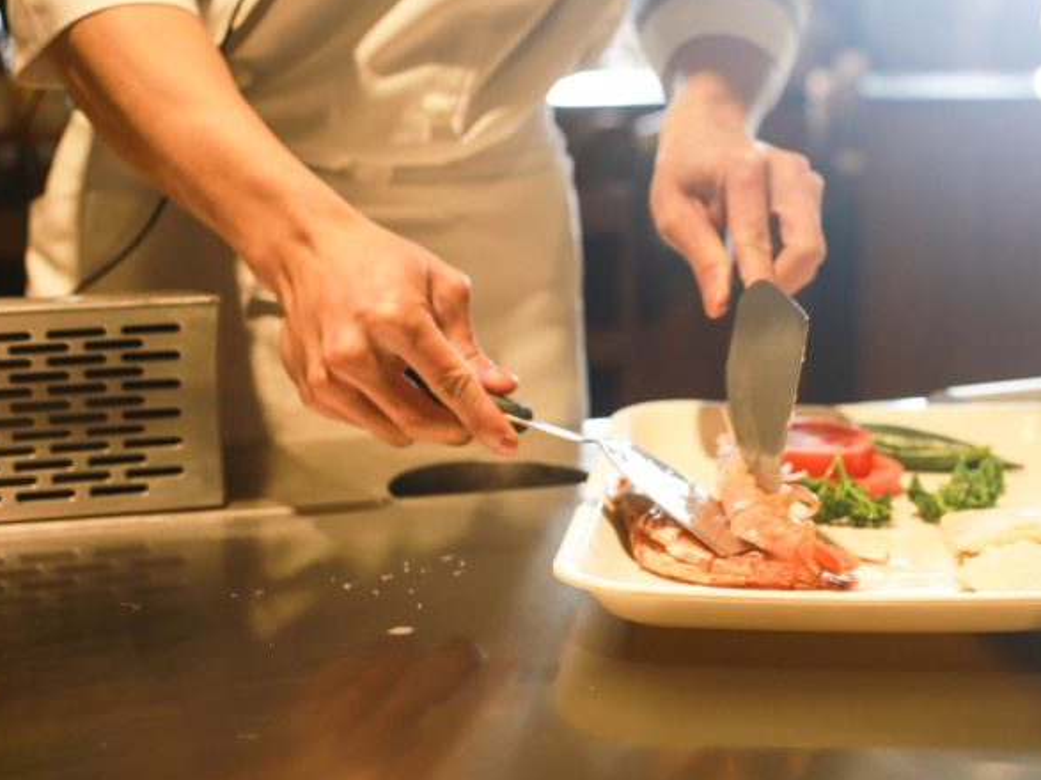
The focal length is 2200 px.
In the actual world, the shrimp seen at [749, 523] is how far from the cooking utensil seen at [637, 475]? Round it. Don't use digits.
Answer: eight centimetres
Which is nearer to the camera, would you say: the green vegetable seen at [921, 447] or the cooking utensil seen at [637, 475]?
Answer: the cooking utensil
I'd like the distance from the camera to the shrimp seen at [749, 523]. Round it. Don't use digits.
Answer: one hundred eight centimetres
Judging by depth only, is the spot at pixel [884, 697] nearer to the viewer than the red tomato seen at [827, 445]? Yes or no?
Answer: yes
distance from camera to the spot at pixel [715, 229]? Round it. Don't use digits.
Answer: one hundred thirty-eight centimetres
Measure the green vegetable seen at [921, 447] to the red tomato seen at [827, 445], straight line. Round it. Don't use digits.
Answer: seven centimetres
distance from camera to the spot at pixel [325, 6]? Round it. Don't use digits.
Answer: one hundred forty centimetres
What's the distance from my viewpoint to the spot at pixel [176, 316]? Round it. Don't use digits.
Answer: one hundred twenty-four centimetres
